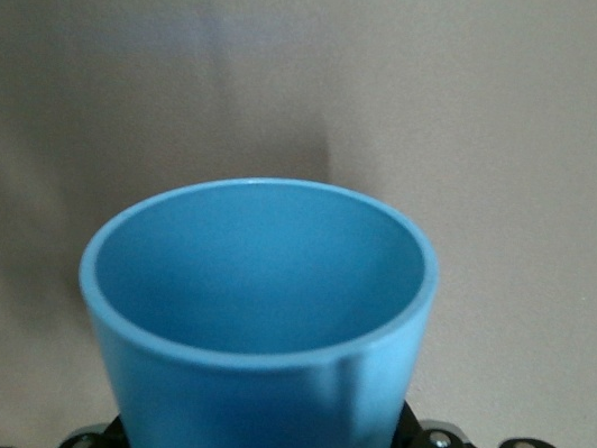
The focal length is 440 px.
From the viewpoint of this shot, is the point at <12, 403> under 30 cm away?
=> yes
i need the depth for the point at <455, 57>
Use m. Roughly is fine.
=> 0.17 m
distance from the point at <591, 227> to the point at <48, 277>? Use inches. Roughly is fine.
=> 9 in
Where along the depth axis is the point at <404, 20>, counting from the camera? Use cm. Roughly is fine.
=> 17 cm
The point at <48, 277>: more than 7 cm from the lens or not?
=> yes
